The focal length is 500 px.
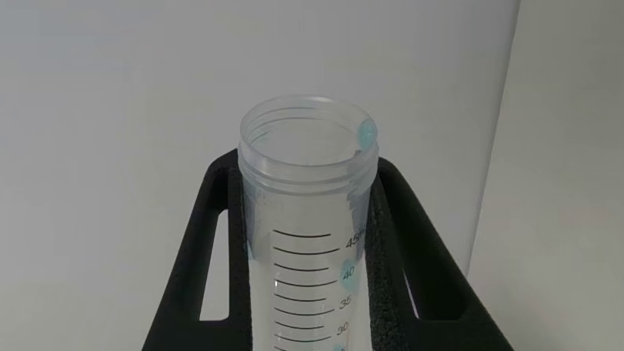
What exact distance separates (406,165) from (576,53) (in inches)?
5.22

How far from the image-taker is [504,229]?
39.4 centimetres

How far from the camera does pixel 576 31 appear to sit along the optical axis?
34.7 centimetres

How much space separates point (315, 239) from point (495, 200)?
1.070 feet

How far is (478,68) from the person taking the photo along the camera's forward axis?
1.305 feet

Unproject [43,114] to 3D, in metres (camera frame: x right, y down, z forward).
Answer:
(-0.180, -0.041, 0.316)

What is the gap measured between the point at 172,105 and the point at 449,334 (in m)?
0.297

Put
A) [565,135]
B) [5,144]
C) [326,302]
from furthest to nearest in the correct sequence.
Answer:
[565,135]
[5,144]
[326,302]

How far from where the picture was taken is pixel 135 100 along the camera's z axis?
33.2 centimetres

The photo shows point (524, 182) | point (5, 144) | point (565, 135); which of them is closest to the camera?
point (5, 144)

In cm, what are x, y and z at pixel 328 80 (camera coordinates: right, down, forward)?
(1.1, -6.9, 36.7)

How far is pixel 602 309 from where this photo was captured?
297 millimetres

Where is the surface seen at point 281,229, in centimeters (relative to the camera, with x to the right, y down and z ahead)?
(-0.7, 1.2, 11.3)

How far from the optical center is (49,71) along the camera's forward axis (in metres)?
0.314

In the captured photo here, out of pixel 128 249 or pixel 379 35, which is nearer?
pixel 128 249

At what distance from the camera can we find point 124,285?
345 millimetres

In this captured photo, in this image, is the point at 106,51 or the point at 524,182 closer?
the point at 106,51

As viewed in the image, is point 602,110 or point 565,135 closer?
point 602,110

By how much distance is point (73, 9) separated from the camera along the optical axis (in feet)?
1.030

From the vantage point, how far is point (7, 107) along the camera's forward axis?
309 millimetres

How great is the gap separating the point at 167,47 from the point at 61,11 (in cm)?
7.2

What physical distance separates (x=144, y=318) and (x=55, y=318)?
0.205 ft

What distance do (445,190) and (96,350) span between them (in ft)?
0.956
